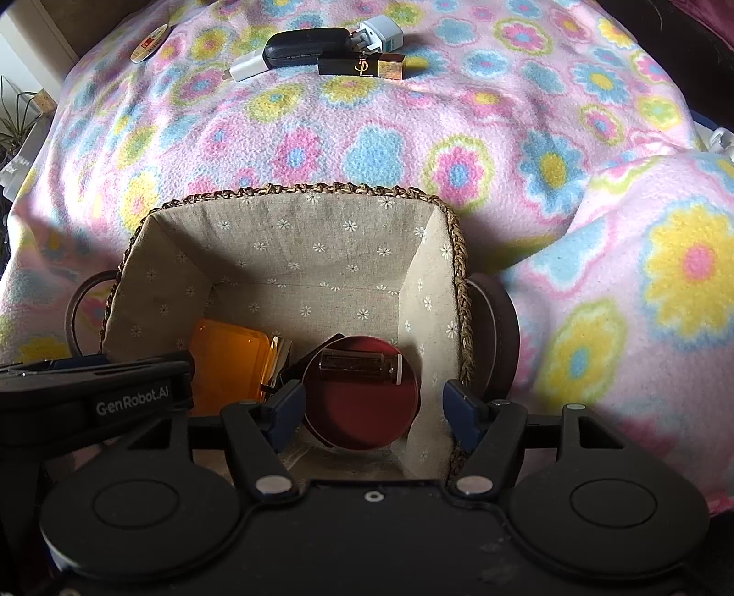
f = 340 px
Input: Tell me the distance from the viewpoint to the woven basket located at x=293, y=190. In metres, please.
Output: 0.202 metres.
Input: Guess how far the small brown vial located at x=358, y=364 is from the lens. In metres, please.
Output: 0.210 metres.
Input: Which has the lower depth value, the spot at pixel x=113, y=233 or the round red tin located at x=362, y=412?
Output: The round red tin located at x=362, y=412.
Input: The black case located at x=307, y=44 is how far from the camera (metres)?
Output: 0.250 metres.
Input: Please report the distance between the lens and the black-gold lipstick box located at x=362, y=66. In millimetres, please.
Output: 248 millimetres.
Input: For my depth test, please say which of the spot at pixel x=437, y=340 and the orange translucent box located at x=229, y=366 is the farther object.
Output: The orange translucent box located at x=229, y=366.
